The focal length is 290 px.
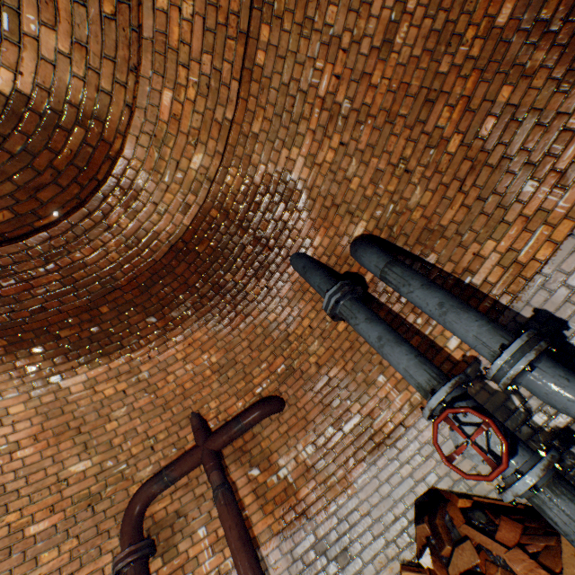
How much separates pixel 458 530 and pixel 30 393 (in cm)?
425

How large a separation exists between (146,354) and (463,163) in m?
4.03

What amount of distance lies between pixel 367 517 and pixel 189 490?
196 centimetres

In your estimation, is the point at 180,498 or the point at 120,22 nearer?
the point at 120,22

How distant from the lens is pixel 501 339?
198 centimetres

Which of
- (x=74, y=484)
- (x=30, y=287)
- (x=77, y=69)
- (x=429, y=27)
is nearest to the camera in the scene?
(x=77, y=69)

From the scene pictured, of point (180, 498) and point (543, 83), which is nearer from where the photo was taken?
point (543, 83)

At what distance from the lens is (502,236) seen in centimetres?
258

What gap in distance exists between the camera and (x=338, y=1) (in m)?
2.52

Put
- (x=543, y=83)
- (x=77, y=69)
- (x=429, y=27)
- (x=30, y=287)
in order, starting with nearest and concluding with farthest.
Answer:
(x=77, y=69)
(x=543, y=83)
(x=429, y=27)
(x=30, y=287)

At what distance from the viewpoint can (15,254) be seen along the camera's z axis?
2496 millimetres

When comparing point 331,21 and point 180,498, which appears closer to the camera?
point 331,21

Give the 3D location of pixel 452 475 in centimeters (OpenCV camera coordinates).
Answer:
(151, 172, 263)

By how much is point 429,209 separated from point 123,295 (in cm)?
348

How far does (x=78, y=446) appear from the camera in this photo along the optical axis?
3.24 metres

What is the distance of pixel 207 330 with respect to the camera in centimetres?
373

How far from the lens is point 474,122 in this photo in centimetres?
259

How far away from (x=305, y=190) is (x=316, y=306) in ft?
4.67

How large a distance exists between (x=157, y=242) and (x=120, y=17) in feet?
5.84

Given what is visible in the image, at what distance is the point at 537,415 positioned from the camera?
2.35 m

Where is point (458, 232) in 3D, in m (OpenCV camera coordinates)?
(1.68, -0.54, 2.83)

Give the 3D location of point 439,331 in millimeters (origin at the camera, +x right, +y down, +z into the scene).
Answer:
(1560, 446, 2945)

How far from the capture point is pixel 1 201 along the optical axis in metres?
2.29
